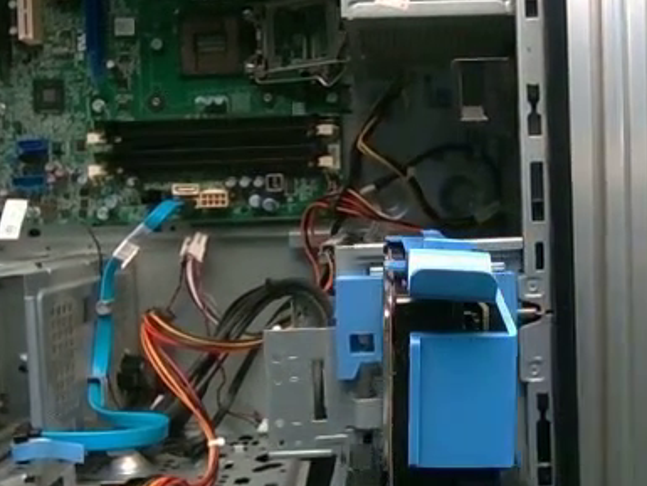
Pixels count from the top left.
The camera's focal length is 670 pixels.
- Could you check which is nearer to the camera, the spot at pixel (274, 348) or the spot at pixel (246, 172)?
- the spot at pixel (274, 348)
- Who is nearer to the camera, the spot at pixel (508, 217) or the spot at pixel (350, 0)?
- the spot at pixel (350, 0)
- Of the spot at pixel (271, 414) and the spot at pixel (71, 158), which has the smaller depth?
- the spot at pixel (271, 414)
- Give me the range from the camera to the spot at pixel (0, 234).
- about 16.0 inches
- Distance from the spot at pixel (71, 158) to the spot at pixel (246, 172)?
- about 4.6 inches
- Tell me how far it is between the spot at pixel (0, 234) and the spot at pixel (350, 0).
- about 9.7 inches
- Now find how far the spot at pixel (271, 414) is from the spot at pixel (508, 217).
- about 8.3 inches
